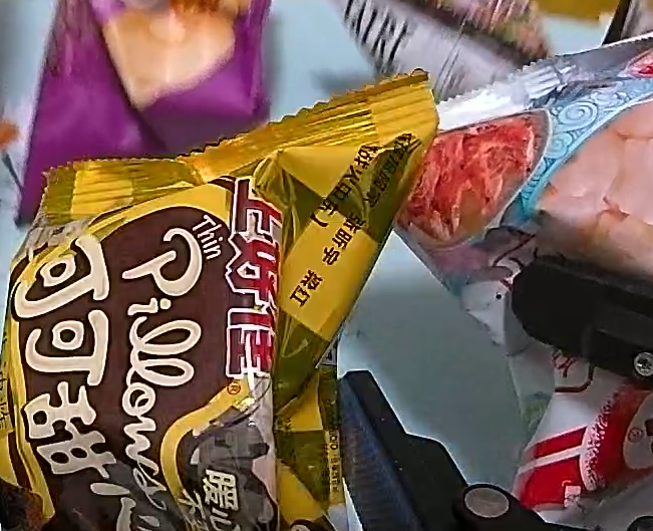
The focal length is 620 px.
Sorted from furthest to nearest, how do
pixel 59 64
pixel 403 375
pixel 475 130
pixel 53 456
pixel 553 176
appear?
pixel 403 375 → pixel 59 64 → pixel 475 130 → pixel 553 176 → pixel 53 456

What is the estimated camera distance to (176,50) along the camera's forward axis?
0.196m

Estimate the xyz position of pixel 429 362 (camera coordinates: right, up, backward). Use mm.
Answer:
(41, -37, -235)

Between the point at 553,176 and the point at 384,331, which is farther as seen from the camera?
the point at 384,331

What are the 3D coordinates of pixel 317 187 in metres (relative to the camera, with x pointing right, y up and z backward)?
(-0.001, 0.012, -0.095)

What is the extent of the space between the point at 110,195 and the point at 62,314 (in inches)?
0.85

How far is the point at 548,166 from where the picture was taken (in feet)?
0.432

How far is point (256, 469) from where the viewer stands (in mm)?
78

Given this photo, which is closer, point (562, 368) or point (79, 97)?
point (562, 368)

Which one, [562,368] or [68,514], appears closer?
[68,514]

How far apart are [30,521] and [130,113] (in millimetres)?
154

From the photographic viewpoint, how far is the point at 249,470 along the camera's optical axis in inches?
3.05

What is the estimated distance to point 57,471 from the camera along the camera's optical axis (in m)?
0.079

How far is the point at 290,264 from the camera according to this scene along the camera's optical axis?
9.5cm

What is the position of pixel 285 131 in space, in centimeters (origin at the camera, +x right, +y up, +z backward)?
(-0.6, 2.1, -9.8)

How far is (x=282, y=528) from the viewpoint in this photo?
83mm

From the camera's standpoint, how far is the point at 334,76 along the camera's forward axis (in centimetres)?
29.5

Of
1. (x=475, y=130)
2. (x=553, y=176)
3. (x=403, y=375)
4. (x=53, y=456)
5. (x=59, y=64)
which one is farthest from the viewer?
(x=403, y=375)

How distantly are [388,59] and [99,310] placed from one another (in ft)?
0.605

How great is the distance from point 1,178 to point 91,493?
0.647 ft

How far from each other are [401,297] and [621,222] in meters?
0.130

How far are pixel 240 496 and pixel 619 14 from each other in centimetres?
26.5

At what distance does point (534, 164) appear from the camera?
0.134m
